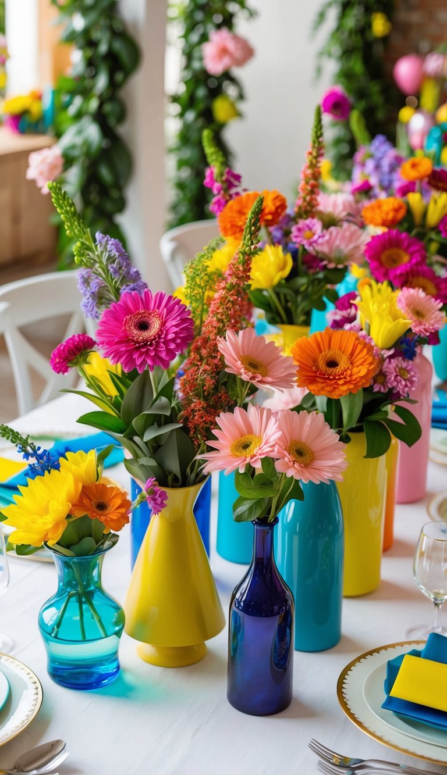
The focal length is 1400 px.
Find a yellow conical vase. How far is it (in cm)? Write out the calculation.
Pixel: (172, 588)
Opposite edges: (171, 667), (176, 488)
Span in the image = sqrt((176 - 171)^2 + (667 - 488)^2) = 179 px
Actual span: about 22.0 cm
Distance from the camera = focal length * actual span / span in the image = 1400 * 22.0 / 179 = 172.1 cm
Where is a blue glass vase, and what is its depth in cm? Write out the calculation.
Pixel: (261, 633)
Opposite edges: (259, 715), (262, 520)
Span in the image = sqrt((262 - 259)^2 + (715 - 520)^2) = 195 px
Actual span: about 22.9 cm
Distance from the camera = focal length * actual span / span in the image = 1400 * 22.9 / 195 = 164.4 cm
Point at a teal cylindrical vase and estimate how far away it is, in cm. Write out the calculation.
Pixel: (314, 565)
Opposite edges: (311, 483), (316, 650)
Span in the image = sqrt((316 - 311)^2 + (650 - 483)^2) = 167 px
Actual span: about 21.3 cm
Distance from the camera = focal length * actual span / span in the image = 1400 * 21.3 / 167 = 178.6 cm
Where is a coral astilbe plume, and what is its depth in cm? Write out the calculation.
Pixel: (213, 328)
Opposite edges: (192, 438), (259, 196)
Span in the image = sqrt((259 - 192)^2 + (438 - 196)^2) = 251 px
Actual span: about 29.6 cm
Distance from the camera = focal length * actual span / span in the image = 1400 * 29.6 / 251 = 165.1 cm
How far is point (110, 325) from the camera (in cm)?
157.7
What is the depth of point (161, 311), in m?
1.59
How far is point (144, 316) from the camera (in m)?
1.59
